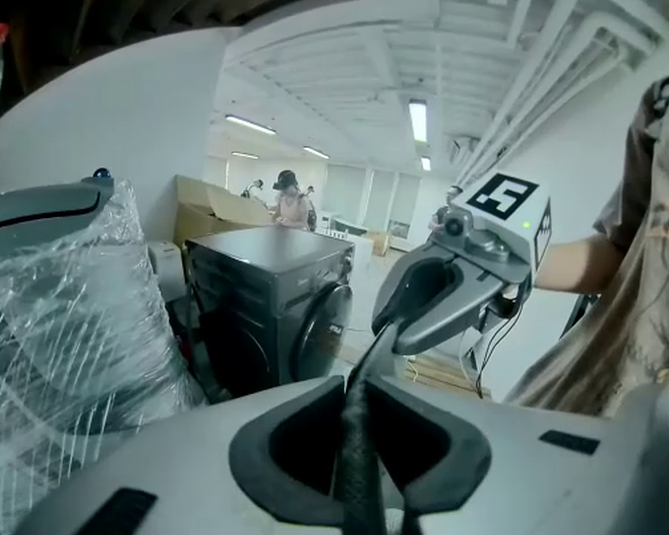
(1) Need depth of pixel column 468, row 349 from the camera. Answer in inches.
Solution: 68.4 in
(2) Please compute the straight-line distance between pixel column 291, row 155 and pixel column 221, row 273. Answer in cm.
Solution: 545.3 cm
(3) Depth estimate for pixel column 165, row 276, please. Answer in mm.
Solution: 1019 mm
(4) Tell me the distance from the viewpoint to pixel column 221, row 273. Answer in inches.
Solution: 25.7 in
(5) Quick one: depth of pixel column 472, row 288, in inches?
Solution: 5.4 in
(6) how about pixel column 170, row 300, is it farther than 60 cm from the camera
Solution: Yes
